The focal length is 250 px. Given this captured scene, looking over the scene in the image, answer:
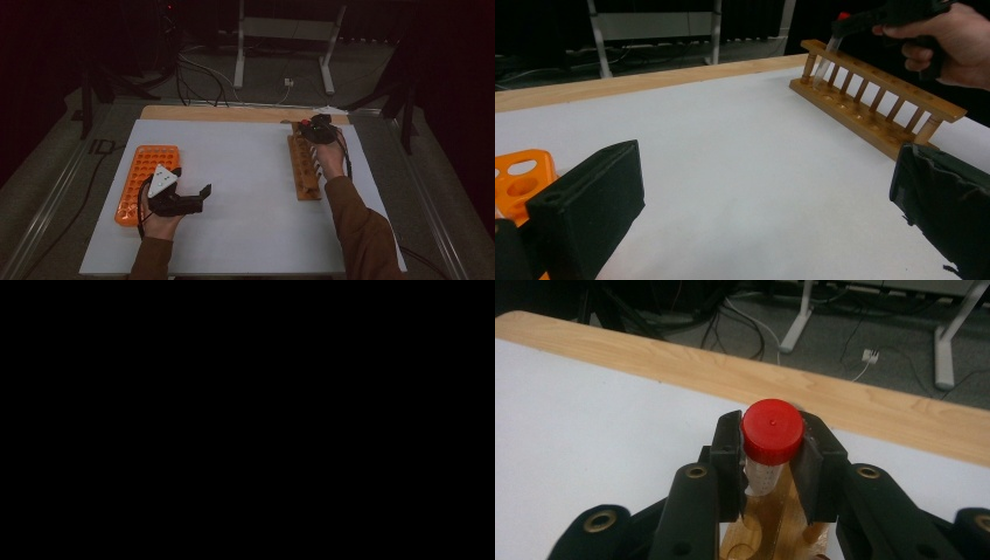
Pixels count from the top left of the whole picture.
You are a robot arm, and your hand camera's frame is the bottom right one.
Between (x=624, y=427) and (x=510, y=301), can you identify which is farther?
(x=510, y=301)

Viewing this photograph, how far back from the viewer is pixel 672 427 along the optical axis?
258 millimetres

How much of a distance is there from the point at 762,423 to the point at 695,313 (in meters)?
1.559

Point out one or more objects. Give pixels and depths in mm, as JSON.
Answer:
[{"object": "capped tube", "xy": [770, 440], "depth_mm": 72}]

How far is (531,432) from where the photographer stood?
26.0 centimetres

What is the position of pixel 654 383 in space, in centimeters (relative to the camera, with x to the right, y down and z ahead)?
(-10.4, -4.3, 30.0)

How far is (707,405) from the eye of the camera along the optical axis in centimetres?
27.5

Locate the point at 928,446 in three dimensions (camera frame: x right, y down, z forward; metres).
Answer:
(0.191, 0.027, 0.257)

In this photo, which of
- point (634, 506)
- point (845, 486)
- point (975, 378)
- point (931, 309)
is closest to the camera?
point (845, 486)

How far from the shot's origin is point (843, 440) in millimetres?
242

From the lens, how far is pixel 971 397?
1.120 meters

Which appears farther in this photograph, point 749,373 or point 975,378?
point 975,378

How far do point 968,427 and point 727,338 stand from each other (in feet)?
4.300

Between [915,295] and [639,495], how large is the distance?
6.722ft

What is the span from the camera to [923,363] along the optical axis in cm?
126.7

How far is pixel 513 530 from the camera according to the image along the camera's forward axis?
198 mm

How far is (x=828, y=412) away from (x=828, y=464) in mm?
234

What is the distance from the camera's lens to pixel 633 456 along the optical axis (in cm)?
23.7
